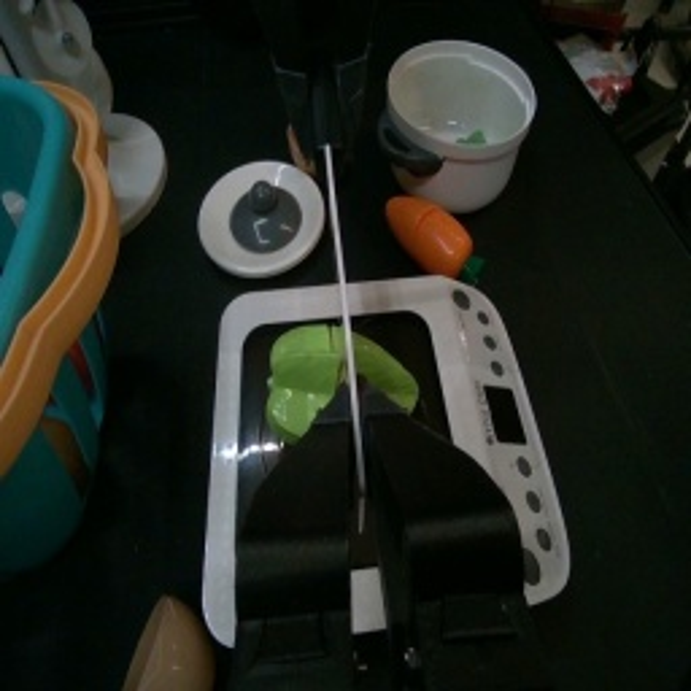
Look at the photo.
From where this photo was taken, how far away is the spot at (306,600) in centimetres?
Around 7.1 cm

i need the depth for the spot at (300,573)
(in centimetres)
Around 7.1 cm

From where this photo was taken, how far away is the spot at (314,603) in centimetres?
Around 7.1 cm

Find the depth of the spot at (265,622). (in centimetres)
Around 7.1 cm

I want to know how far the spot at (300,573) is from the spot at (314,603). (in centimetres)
Around 0.4 cm

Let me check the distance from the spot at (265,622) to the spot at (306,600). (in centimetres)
Around 0.7 cm

